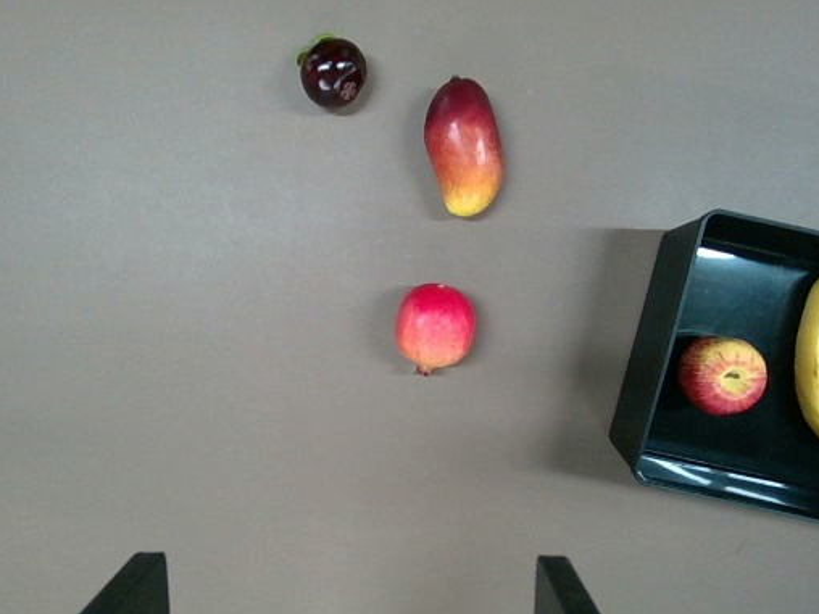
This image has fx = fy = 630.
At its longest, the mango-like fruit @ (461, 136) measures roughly 11.7cm.
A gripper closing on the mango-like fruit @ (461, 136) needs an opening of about 6.3cm.
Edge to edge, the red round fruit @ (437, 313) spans 7.2cm.
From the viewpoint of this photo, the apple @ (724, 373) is 56.7cm away.
